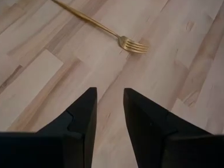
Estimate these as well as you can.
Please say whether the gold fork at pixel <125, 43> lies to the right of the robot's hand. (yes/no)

Yes

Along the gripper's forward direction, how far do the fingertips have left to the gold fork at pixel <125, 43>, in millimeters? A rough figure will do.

About 285 millimetres

